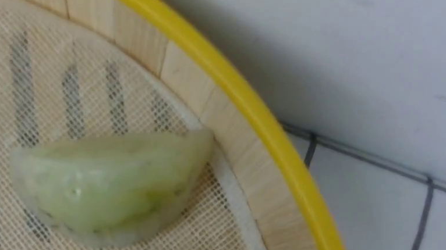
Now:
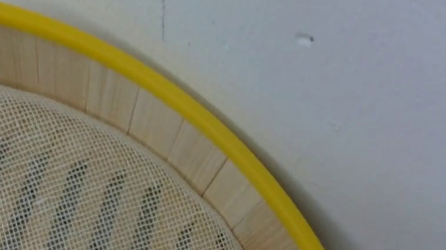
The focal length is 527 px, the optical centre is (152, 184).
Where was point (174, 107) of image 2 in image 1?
out of view
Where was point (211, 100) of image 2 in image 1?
out of view
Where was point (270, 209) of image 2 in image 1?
[125, 2]
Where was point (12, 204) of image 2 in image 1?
out of view
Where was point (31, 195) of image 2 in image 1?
out of view
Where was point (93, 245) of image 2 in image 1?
out of view
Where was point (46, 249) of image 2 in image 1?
out of view
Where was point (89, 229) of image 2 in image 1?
out of view
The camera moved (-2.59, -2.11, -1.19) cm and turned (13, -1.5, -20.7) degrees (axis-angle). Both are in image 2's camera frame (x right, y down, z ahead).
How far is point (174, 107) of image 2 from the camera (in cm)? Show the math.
In image 1: out of view, so can't triangulate
Depth by eye ≈ 15.3 cm
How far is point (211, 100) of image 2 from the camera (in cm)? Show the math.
In image 1: out of view, so can't triangulate
Depth by eye ≈ 15.4 cm
